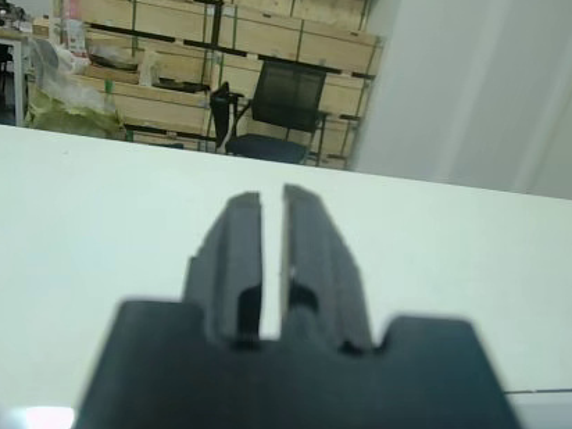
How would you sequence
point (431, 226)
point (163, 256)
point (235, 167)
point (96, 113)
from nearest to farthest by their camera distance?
point (163, 256) → point (431, 226) → point (235, 167) → point (96, 113)

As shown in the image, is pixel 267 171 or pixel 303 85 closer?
pixel 267 171

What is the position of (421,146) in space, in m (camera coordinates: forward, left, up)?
(2.966, -0.960, 0.481)

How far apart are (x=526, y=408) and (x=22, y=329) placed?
0.980 ft

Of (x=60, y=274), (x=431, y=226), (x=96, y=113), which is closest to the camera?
(x=60, y=274)

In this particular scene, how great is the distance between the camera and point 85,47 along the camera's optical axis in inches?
119.49

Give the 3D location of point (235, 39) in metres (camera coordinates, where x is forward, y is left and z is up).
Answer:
(2.970, 0.363, 1.247)

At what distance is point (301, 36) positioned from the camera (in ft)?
9.766

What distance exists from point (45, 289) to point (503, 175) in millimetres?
3211

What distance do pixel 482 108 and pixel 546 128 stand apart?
455 millimetres

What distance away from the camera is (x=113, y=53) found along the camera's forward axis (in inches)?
119.02

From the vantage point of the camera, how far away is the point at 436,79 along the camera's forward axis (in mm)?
2837

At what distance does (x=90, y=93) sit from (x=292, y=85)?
1291mm

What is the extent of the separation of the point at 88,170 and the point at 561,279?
576mm

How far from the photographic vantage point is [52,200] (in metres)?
0.419

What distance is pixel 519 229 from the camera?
23.37 inches

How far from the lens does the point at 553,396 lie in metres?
0.235

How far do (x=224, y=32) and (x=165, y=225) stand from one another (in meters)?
2.867

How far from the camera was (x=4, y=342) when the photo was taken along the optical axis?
23.2 centimetres

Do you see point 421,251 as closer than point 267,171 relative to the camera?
Yes

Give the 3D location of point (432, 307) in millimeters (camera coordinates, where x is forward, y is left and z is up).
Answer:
(353, -126, -80)

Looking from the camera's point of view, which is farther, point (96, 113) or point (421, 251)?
point (96, 113)

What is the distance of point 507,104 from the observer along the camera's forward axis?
2839mm
